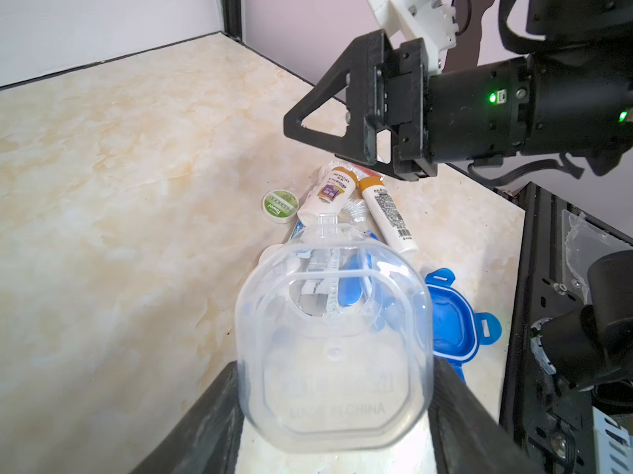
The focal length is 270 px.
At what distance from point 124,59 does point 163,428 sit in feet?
1.738

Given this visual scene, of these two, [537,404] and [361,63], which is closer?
[361,63]

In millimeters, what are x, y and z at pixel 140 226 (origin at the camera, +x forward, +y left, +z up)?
(297, 189, 11)

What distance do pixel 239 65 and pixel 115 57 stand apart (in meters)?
0.212

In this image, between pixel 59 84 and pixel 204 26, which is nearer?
pixel 59 84

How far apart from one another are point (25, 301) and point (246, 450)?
0.219 m

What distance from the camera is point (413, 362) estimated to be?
3.33 inches

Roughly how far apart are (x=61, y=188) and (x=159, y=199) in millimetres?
96

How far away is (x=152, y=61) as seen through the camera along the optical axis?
471 mm

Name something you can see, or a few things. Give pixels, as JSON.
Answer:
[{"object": "clear canister", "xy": [331, 295]}]

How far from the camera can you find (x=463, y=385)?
7.9cm

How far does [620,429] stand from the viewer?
0.872 feet

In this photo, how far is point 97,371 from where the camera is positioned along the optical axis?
0.224 meters

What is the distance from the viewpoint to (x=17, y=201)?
28.6cm

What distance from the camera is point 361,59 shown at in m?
0.153

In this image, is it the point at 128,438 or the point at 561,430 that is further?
the point at 561,430

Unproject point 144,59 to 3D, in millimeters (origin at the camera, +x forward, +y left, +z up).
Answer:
(468, 298, 289)

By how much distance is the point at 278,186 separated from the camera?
1.212ft
